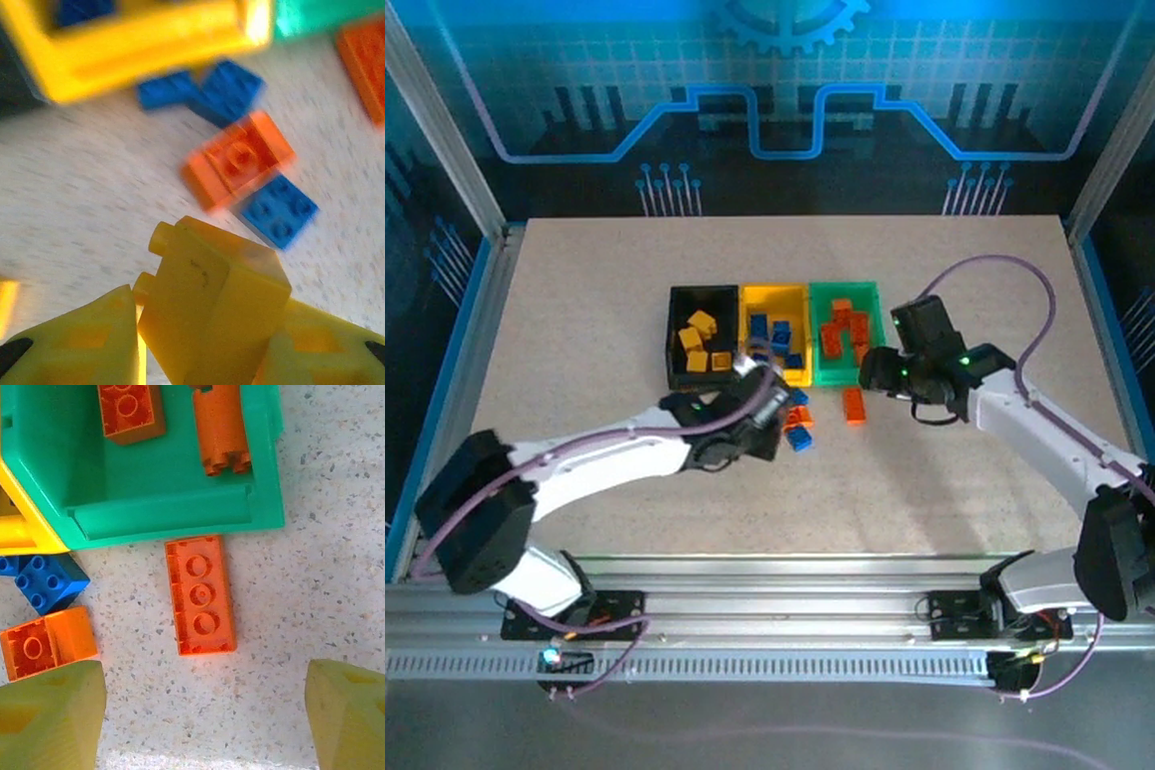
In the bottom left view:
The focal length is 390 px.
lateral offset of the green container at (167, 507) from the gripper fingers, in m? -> 0.017m left
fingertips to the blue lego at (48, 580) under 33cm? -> yes
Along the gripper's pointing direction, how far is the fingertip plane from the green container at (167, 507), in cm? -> about 10.8cm
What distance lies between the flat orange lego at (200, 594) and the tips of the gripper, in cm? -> about 12.5cm
